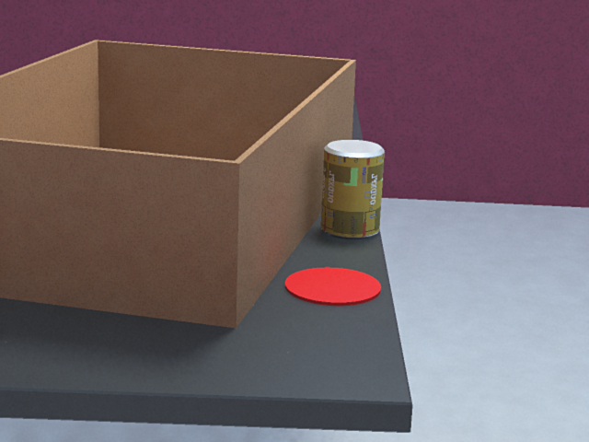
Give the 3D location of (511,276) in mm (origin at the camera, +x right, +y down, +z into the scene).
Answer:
(660, 170, 3510)

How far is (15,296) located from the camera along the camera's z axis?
1.20 m

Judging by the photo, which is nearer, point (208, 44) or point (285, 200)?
point (285, 200)

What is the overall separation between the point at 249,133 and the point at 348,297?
548 mm

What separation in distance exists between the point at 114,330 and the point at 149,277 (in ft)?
0.21

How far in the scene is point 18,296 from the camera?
1196mm

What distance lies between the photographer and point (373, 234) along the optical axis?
1.43m

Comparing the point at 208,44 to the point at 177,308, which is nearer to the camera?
the point at 177,308

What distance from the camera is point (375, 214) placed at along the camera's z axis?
4.656 ft

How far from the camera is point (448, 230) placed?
3.91 metres

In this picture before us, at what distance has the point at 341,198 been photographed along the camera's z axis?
1402mm

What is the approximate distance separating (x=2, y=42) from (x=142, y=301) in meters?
3.20

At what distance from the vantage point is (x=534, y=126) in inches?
163.16

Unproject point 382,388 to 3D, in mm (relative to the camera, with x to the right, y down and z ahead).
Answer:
(79, 150, 1032)

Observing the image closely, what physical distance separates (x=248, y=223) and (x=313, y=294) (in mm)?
130

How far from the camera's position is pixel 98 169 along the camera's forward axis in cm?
113.2

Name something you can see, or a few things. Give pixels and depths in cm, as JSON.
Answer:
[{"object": "can", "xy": [352, 189], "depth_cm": 139.6}]

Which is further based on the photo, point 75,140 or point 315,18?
point 315,18
